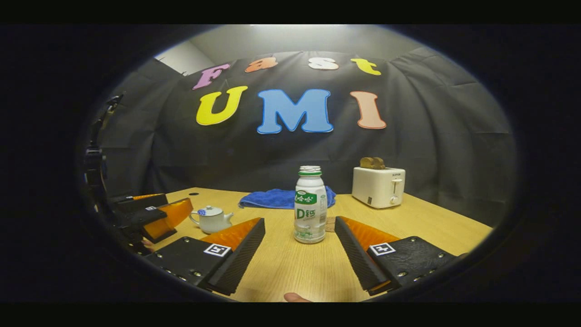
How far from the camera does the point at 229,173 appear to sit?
65.9 centimetres

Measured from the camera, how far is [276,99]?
584 millimetres

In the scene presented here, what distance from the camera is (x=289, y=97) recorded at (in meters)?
0.580

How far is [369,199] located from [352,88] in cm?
65.7

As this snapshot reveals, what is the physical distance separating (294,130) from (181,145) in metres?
0.639

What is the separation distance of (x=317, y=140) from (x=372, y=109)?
39.9 centimetres

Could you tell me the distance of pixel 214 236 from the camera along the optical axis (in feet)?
0.301

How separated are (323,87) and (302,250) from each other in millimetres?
777

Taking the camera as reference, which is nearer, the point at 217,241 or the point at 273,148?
the point at 217,241

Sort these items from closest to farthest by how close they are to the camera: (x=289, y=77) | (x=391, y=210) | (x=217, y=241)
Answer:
(x=217, y=241) → (x=391, y=210) → (x=289, y=77)

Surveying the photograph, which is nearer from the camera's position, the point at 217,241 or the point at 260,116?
the point at 217,241

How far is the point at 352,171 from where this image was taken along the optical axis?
619mm

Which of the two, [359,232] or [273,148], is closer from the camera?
[359,232]

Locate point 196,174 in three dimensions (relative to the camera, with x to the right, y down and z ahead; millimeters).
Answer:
(-547, -2, 649)

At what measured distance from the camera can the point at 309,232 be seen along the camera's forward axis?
24.5cm

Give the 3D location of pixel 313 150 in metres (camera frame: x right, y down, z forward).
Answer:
(0.104, -0.124, 0.616)

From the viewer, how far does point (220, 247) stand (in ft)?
0.233

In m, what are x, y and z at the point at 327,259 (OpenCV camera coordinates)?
(0.066, 0.171, 0.191)

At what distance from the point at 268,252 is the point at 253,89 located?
0.799 meters

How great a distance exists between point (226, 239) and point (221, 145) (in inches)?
26.45

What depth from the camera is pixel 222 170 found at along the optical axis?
659 millimetres

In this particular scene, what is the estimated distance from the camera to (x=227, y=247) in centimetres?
7.3

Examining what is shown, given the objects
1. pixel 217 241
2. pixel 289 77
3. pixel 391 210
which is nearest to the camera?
pixel 217 241
